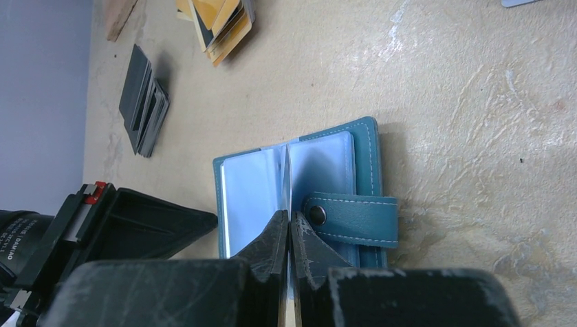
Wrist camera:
Query: I need to know which of the surface at (338, 182) and the surface at (482, 120) is farther from the camera.
Result: surface at (338, 182)
Query: I need to know which of the surface at (565, 214) and the surface at (72, 18) is farther from the camera.
Result: surface at (72, 18)
Query: I need to know which of the surface at (233, 207) and the surface at (472, 125) is farther from the camera.
Result: surface at (233, 207)
